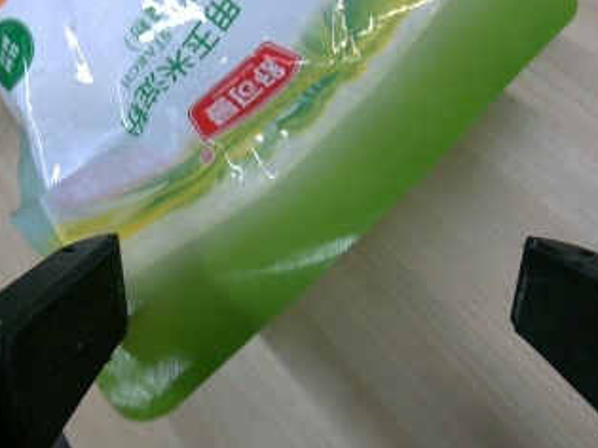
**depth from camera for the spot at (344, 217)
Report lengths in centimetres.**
Roughly 12cm.

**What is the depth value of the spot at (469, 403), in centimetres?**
13cm from the camera.

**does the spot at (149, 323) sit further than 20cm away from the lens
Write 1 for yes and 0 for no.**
0

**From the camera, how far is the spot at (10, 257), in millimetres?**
I'd estimate 191mm.

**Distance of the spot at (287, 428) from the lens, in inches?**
Roughly 6in.

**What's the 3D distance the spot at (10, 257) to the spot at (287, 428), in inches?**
Just about 6in.

